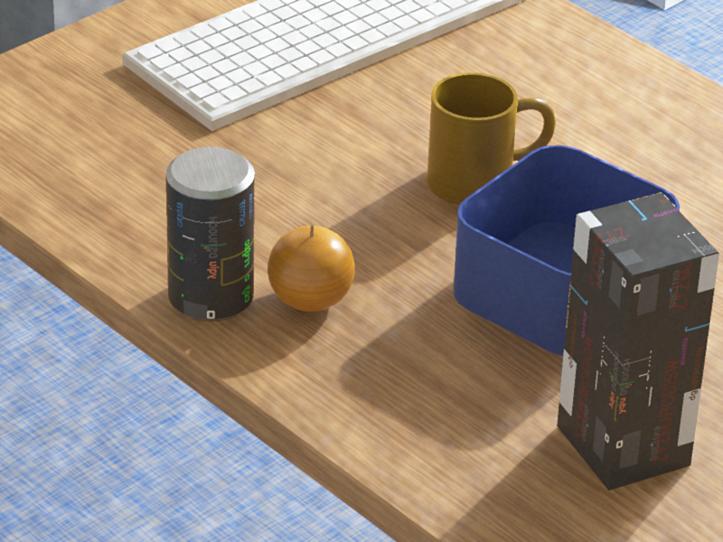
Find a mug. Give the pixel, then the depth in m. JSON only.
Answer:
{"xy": [476, 133], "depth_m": 2.147}

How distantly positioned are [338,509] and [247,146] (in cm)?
104.9

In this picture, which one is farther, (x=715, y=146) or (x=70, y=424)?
(x=70, y=424)

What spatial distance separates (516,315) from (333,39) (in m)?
0.414

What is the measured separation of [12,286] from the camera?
11.650 feet

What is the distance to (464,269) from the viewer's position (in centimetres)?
206.3

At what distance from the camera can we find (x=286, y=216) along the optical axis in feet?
7.125

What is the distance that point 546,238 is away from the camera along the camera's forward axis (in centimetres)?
215.3

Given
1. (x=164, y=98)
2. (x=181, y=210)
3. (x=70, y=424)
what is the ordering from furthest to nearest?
(x=70, y=424) > (x=164, y=98) > (x=181, y=210)

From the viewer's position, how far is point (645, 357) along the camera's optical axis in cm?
185.2

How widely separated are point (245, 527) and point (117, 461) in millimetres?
197

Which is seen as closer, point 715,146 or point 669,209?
point 669,209

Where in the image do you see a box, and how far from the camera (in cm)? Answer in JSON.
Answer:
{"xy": [635, 339], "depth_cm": 183.7}

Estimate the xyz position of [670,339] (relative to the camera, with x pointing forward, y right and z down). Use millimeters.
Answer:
(1852, 212, 47)

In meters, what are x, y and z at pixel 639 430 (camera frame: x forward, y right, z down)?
(1.893, 0.195, 0.112)

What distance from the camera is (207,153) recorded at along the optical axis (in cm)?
202.6

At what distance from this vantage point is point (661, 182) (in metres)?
2.225

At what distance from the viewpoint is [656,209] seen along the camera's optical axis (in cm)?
186.2

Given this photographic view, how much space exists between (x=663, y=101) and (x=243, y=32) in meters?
0.371
